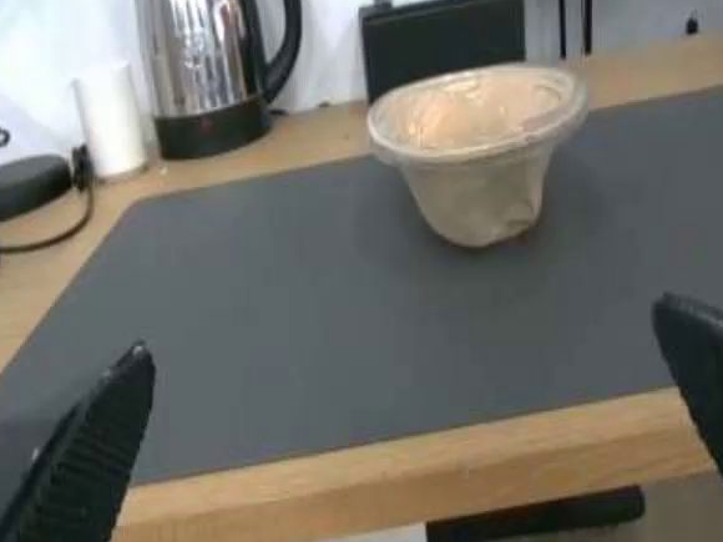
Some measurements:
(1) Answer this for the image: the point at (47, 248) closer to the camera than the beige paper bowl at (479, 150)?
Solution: No.
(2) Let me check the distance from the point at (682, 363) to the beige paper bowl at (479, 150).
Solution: 9.5 inches.
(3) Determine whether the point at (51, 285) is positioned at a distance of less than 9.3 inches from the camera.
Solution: No.
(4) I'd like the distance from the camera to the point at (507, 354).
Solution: 12.2 inches.
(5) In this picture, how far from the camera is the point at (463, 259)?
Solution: 15.9 inches.
